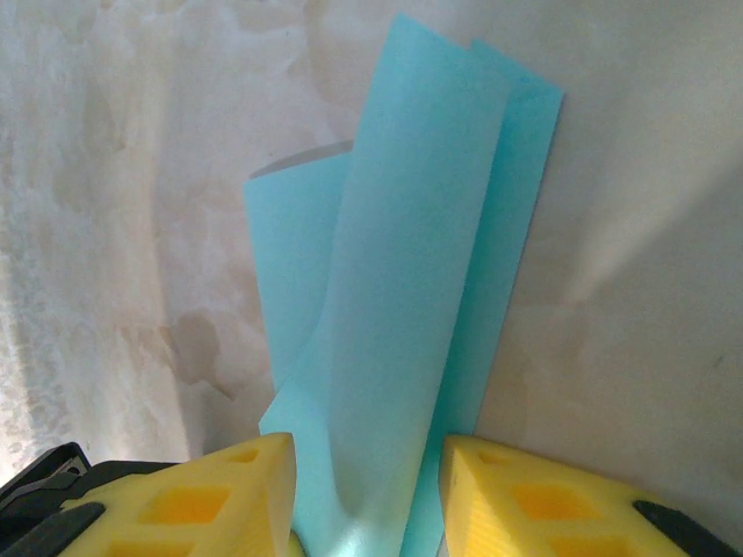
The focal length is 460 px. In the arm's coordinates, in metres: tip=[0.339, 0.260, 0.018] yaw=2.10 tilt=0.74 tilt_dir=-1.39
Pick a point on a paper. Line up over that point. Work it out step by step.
Paper: pixel (406, 290)
Going straight down, the gripper lands at: (374, 455)
Error right in the picture: about 0.010 m
Error up in the picture: about 0.036 m
Picture right, in the arm's axes = (cos(yaw), sin(yaw)) = (cos(2.10), sin(2.10)) = (-0.505, 0.863)
Picture up, in the arm's axes = (-sin(yaw), cos(yaw)) = (-0.863, -0.505)
Move = error right * picture right + error up * picture up = 0.010 * (-0.505, 0.863) + 0.036 * (-0.863, -0.505) = (-0.036, -0.010) m
Target = tip + move = (0.339, 0.260) + (-0.036, -0.010) = (0.303, 0.250) m
Distance to move = sqrt((-0.036)^2 + (-0.010)^2) = 0.037 m
Already lined up (within 0.02 m)? 0.037 >= 0.02, so no
